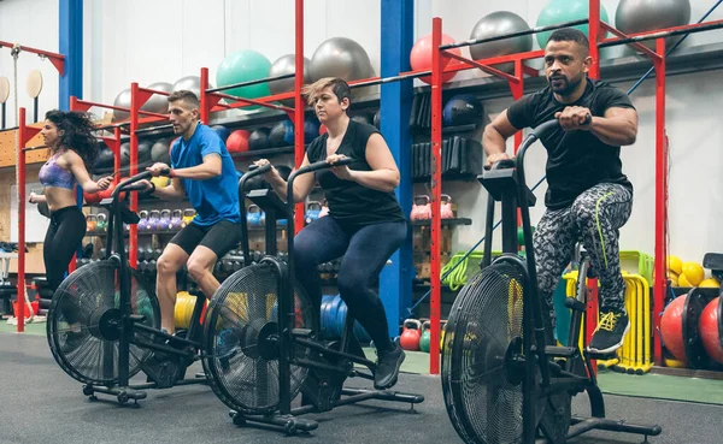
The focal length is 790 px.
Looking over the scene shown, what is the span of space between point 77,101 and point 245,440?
5.81m

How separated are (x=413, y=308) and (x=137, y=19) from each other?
596cm

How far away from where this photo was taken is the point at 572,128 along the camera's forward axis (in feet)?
7.78

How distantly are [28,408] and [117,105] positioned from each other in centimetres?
587

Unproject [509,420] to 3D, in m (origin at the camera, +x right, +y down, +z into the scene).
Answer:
(0.43, 0.59, 2.33)

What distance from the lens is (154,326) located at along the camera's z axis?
406cm

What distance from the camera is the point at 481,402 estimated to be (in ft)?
7.39

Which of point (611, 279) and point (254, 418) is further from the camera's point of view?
point (254, 418)

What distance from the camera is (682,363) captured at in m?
5.10

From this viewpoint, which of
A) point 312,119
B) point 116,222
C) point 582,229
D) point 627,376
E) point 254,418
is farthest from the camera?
point 312,119

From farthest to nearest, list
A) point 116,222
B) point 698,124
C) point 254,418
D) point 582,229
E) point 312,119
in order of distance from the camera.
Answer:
point 312,119 > point 698,124 > point 116,222 > point 254,418 > point 582,229

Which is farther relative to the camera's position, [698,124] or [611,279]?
[698,124]

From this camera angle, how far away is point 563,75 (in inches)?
106

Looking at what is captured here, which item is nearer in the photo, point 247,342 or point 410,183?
point 247,342

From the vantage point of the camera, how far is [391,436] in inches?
117

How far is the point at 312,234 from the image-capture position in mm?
3332

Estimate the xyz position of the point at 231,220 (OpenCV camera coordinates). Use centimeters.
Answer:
(-65, -1, 397)

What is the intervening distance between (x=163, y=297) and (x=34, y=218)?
854cm

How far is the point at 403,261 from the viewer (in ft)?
22.4

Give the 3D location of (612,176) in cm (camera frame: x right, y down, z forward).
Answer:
(88, -16, 276)

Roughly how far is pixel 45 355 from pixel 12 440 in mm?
3074

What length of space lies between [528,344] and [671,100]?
455 centimetres

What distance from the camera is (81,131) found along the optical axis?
4699mm
